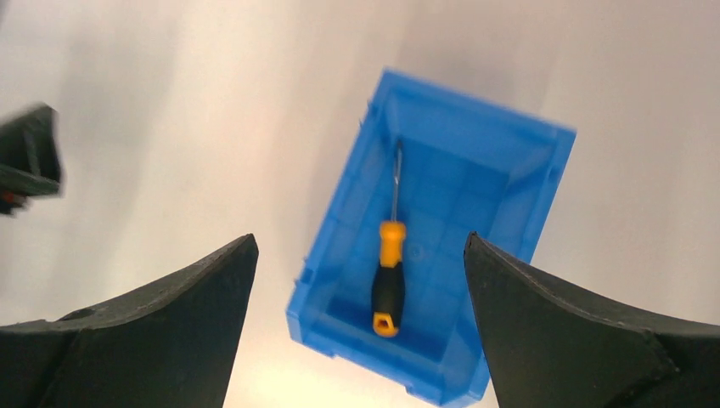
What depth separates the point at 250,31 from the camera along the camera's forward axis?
436mm

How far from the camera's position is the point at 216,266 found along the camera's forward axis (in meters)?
0.109

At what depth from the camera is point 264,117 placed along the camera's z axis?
0.418 m

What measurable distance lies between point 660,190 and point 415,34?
298mm

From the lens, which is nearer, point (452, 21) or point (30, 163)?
point (30, 163)

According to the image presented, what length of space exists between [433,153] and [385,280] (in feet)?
0.458

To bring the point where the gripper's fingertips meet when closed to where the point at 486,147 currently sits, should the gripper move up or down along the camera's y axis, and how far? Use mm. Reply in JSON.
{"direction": "up", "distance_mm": 65}

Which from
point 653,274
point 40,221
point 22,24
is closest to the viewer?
point 653,274

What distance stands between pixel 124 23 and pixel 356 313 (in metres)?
0.457

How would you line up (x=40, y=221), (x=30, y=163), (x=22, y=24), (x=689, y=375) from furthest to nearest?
(x=22, y=24) → (x=40, y=221) → (x=30, y=163) → (x=689, y=375)

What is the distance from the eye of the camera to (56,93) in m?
0.459

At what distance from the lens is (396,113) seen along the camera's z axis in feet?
1.085

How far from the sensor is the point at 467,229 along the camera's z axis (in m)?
0.371

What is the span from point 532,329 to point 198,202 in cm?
39.7

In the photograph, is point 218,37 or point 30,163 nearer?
point 30,163

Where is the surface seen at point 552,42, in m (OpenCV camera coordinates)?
(0.203, -0.169, 0.387)

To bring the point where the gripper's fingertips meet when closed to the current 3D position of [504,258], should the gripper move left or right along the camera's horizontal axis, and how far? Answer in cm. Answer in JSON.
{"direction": "right", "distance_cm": 4.6}

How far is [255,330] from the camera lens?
385 mm

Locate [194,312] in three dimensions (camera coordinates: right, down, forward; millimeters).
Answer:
(-43, 29, 94)

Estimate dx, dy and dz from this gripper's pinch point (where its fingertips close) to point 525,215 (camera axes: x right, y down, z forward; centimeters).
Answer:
(12.6, -0.6, 12.7)

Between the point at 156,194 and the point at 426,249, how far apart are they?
312mm

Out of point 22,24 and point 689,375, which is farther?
point 22,24

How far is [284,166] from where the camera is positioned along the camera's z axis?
0.407 metres

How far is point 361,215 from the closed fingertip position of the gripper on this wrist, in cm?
21.8

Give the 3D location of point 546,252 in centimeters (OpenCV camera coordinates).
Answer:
(18.3, 5.1, 36.1)

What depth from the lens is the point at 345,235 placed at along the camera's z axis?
32.5cm

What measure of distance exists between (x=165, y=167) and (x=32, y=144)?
127mm
